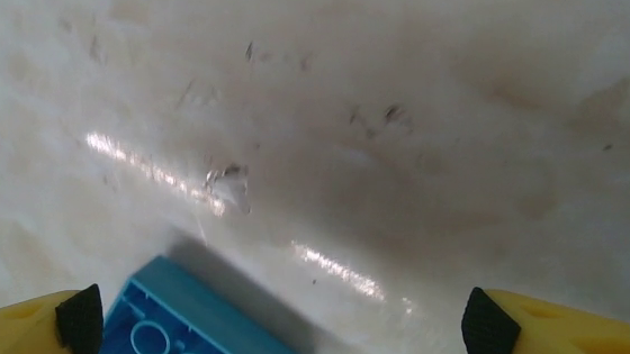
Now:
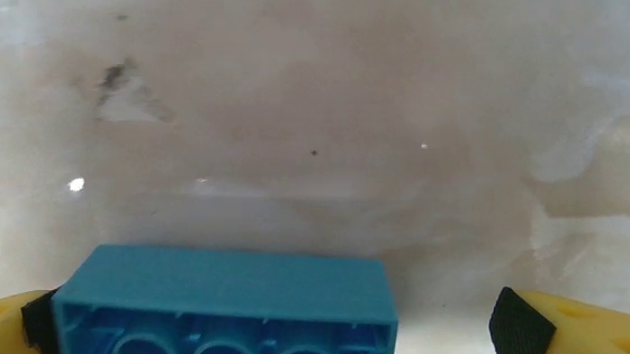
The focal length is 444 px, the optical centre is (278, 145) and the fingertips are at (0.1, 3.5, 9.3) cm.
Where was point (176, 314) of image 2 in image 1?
[188, 327]
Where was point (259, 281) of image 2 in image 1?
[240, 335]
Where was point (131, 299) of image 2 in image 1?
[168, 303]
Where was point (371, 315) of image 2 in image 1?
out of view
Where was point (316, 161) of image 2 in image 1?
[312, 288]
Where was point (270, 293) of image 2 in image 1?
[243, 347]
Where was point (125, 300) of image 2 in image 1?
[164, 302]
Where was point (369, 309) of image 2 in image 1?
out of view
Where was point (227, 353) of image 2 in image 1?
out of view
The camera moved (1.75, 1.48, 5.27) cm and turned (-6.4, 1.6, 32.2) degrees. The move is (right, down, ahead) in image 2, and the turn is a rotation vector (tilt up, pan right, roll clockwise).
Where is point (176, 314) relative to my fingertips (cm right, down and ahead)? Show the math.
Match in image 1: (188, 327)
Lens distortion: small
Without the rotation = (188, 327) rotated by (6.4, -1.6, -32.2) degrees = (273, 296)
Shift in x = 273 - 176 = 97 px
Pixels from centre = 273 - 278 = -5 px
Depth = (focal length × move right - pixels from centre × move ahead) / shift = (444 × 1.75 - (-5) × 5.27) / 97 = (777 - (-26.35)) / 97 = 803.35 / 97 = 8.3 cm
Right of the camera = (x - centre x) × depth / focal length = (176 - 278) × 8.3 / 444 = -1.9 cm
Down from the camera = (y - centre y) × depth / focal length = (314 - 145) × 8.3 / 444 = 3.2 cm
Offset = (right, down, depth) - fingertips = (-1.9, 3.2, 8.3) - (0.1, 3.5, 9.3) = (-2.0, -0.3, -1.0) cm
Between the fingers? yes
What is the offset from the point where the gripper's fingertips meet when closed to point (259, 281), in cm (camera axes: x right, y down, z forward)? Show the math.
Match in image 1: (240, 335)
Lens distortion: small
Without the rotation = (240, 335) rotated by (6.4, -1.6, -32.2) degrees = (320, 276)
Shift in x = 320 - 259 = 61 px
Pixels from centre = 320 - 278 = 42 px
Depth = (focal length × move right - pixels from centre × move ahead) / shift = (444 × 1.75 - 42 × 5.27) / 61 = (777 - 221.34) / 61 = 555.66 / 61 = 9.1 cm
Right of the camera = (x - centre x) × depth / focal length = (259 - 278) × 9.1 / 444 = -0.4 cm
Down from the camera = (y - centre y) × depth / focal length = (281 - 145) × 9.1 / 444 = 2.8 cm
Offset = (right, down, depth) - fingertips = (-0.4, 2.8, 9.1) - (0.1, 3.5, 9.3) = (-0.5, -0.7, -0.2) cm
Between the fingers? yes
